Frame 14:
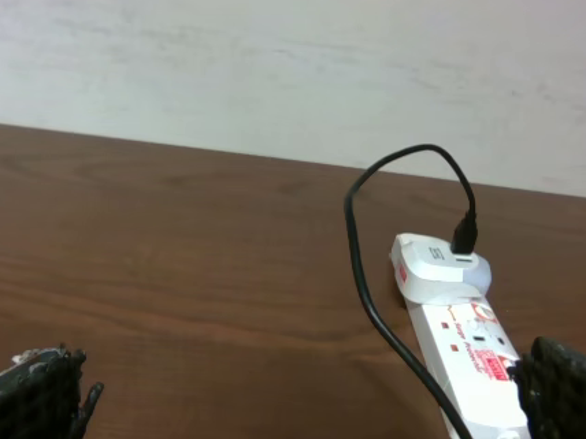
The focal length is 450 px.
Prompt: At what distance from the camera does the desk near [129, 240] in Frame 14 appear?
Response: 0.406 m

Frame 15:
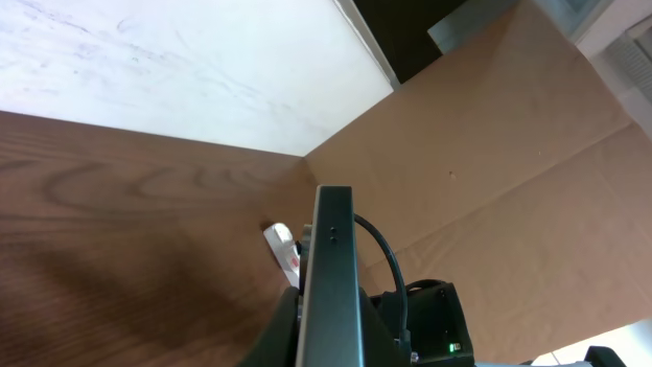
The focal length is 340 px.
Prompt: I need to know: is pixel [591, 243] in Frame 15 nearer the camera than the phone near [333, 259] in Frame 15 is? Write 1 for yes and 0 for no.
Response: 0

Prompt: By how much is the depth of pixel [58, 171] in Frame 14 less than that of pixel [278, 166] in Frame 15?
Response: 0.430 m

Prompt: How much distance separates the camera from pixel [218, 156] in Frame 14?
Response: 0.593 m

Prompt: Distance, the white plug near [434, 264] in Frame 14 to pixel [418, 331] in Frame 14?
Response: 0.054 m

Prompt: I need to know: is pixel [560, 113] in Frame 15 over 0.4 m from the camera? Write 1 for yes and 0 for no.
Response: 1

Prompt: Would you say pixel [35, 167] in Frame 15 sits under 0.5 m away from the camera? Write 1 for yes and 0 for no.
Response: 1

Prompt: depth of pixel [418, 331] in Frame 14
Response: 0.343 m

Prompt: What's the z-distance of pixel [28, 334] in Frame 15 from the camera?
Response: 0.286 m

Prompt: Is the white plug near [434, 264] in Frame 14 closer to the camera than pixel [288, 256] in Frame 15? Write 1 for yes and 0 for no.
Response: 1

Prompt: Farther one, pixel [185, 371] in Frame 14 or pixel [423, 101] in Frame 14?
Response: Pixel [423, 101] in Frame 14

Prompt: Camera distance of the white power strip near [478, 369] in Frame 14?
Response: 0.295 m

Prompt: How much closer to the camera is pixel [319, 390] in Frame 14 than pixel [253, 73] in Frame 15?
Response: 0.277 m

